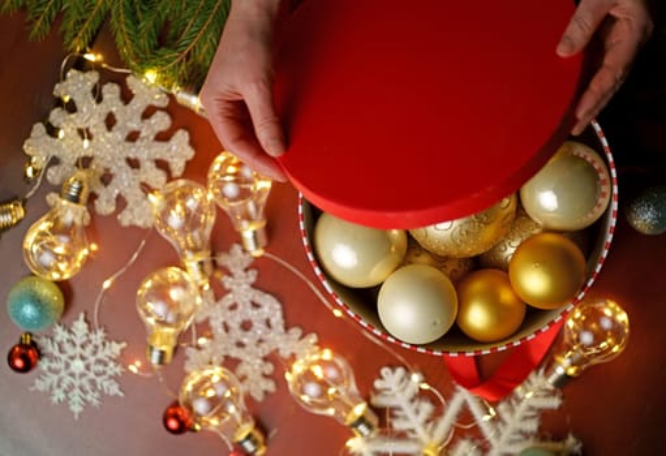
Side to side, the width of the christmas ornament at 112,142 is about 14.2 cm.
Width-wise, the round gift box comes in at 23.8 cm.
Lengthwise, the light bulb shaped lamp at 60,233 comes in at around 11.1 cm.
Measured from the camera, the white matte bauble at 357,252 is 98.1 cm away.
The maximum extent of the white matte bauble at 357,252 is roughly 7.5 cm.
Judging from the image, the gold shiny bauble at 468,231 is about 8.1 cm long.
